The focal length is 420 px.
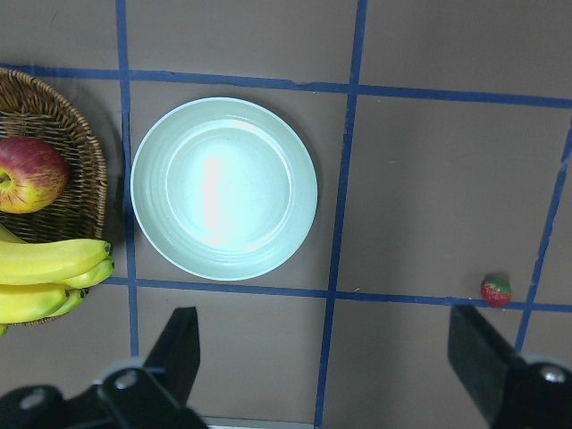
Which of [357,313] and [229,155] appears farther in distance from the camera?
[357,313]

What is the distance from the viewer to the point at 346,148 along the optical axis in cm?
45.2

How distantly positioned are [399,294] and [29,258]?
1.288ft

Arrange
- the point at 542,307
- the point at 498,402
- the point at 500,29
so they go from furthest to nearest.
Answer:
the point at 542,307 > the point at 500,29 > the point at 498,402

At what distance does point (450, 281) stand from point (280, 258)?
204 mm

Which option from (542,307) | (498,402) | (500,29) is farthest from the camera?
(542,307)

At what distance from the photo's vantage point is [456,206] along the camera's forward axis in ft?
1.54

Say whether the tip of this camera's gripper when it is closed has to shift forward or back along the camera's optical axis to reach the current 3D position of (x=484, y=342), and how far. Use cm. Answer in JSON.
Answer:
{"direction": "back", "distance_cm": 4.2}

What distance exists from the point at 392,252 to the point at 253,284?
0.551 ft

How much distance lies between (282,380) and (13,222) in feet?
1.21

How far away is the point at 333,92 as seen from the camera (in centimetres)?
43.6

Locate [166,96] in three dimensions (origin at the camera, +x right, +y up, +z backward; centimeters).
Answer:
(-13.3, 12.2, -43.9)

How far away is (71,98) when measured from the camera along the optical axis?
44.1 cm

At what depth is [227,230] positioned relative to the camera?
47.0 cm

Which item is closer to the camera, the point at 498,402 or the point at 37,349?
the point at 498,402

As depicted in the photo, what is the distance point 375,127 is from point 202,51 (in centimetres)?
19.6

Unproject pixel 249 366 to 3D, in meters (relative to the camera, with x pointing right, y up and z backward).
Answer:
(-0.055, -0.195, -0.530)

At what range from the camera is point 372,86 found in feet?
1.42

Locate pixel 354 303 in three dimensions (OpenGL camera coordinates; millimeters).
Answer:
(73, -109, -503)

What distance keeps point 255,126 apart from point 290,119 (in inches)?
1.52

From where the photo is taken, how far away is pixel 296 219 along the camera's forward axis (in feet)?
1.50

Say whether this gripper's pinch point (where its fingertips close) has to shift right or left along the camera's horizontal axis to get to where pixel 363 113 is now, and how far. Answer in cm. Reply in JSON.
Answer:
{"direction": "right", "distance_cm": 6.2}

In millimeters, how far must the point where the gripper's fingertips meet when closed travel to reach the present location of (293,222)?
301

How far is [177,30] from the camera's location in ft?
1.38

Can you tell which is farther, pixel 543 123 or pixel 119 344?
pixel 119 344

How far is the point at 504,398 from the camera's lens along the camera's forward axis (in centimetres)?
9.7

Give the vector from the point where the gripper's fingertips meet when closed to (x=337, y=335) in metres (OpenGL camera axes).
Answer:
(0.043, -0.112, -0.357)
